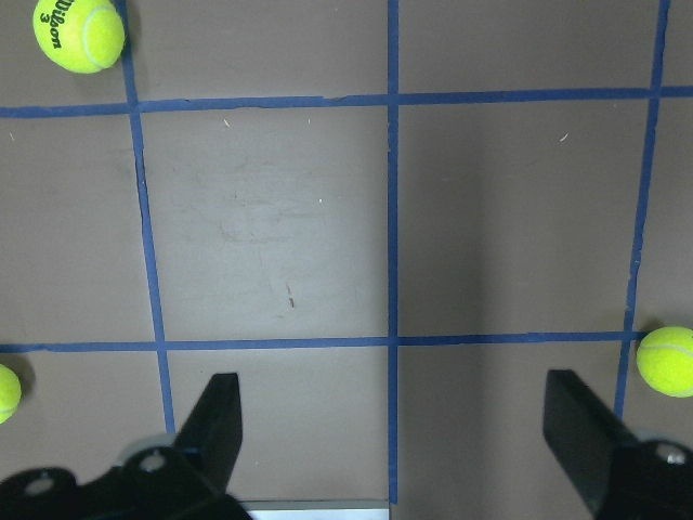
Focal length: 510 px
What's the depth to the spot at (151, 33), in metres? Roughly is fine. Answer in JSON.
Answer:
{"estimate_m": 0.45}
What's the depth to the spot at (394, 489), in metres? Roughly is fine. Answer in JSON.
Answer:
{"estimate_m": 0.56}
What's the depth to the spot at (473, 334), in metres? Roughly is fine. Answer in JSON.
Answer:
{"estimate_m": 0.52}
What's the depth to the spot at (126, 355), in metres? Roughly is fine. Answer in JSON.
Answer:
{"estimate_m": 0.53}
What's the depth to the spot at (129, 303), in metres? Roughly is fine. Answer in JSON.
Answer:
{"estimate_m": 0.51}
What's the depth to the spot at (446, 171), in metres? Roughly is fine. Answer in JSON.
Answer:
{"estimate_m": 0.48}
